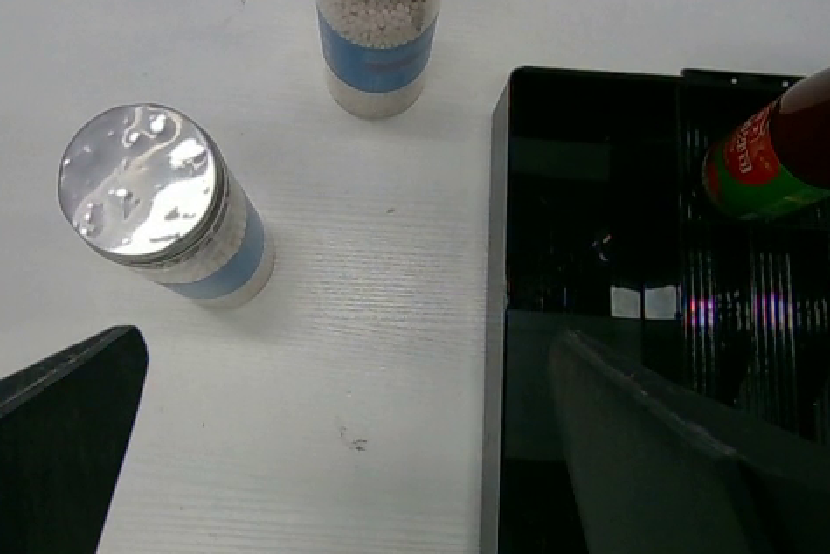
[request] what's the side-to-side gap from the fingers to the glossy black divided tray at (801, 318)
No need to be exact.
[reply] Right by 24 cm
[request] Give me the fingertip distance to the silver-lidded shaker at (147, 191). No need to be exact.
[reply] Approx. 12 cm
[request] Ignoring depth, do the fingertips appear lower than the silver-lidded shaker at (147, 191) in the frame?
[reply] Yes
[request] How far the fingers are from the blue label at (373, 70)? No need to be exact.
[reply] Approx. 22 cm
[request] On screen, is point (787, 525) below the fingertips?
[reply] Yes
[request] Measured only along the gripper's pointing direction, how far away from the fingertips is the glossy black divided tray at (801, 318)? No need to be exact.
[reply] Approx. 13 cm
